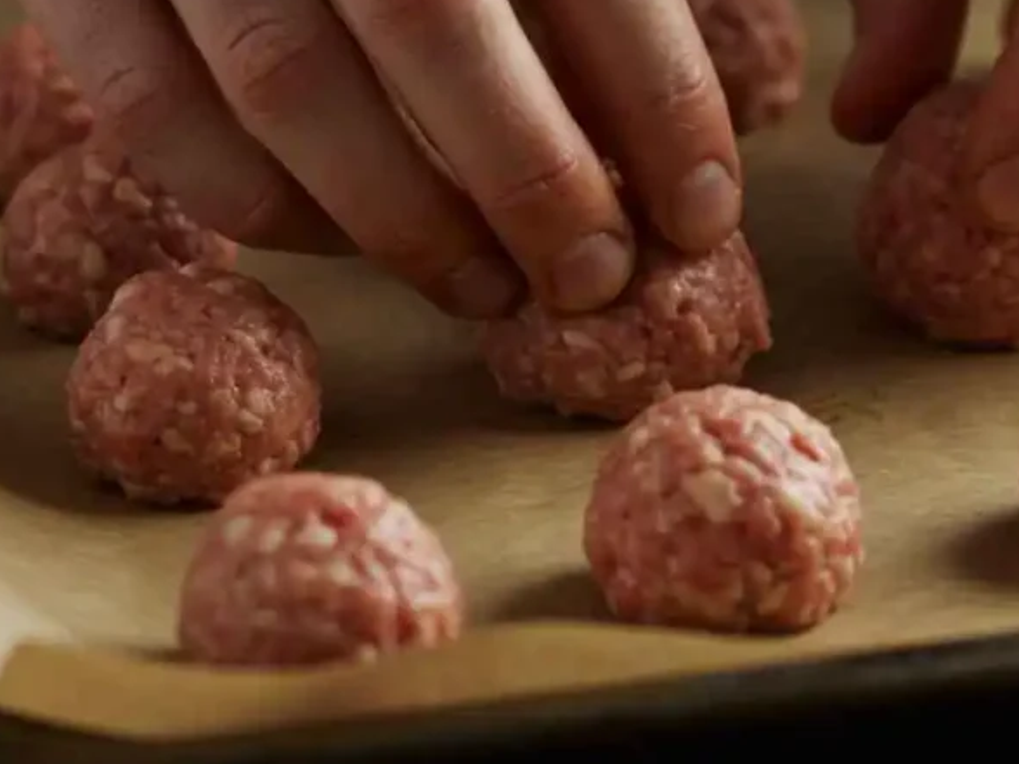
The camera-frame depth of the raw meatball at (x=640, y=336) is 0.548 m.
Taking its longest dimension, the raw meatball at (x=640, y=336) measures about 0.042 m.
